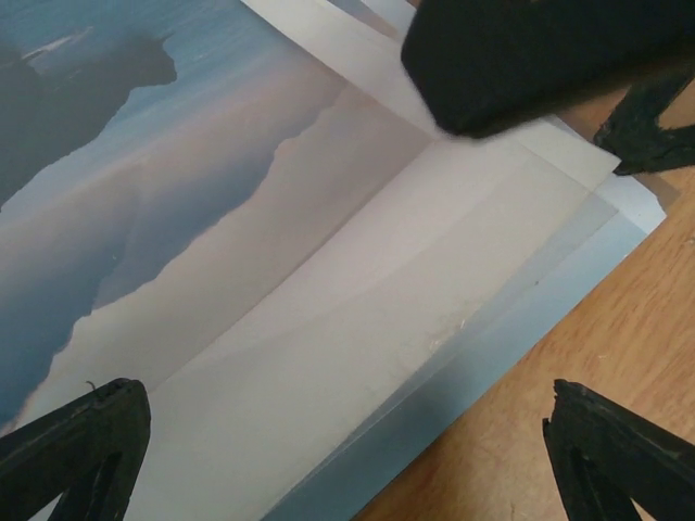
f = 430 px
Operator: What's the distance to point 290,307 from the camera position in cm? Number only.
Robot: 14.6
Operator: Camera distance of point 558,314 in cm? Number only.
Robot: 14.3
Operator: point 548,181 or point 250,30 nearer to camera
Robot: point 548,181
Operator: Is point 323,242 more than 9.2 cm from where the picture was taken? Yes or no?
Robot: yes
